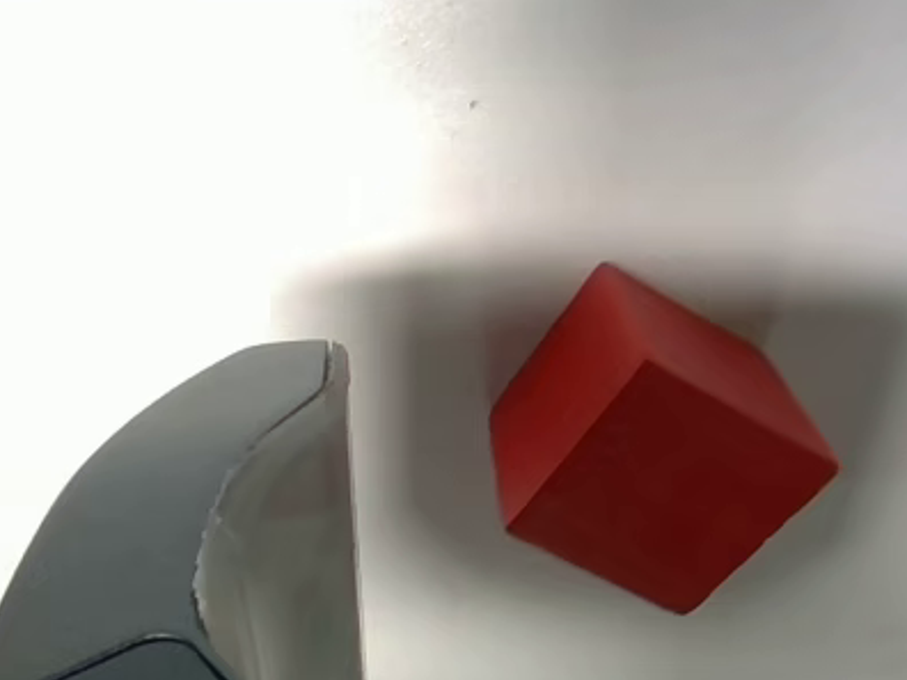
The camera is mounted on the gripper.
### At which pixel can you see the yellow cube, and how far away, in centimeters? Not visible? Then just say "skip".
skip

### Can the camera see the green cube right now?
No.

### The red cube at [658, 440] width? Not visible? Then just say "skip".
Something like 5 cm.

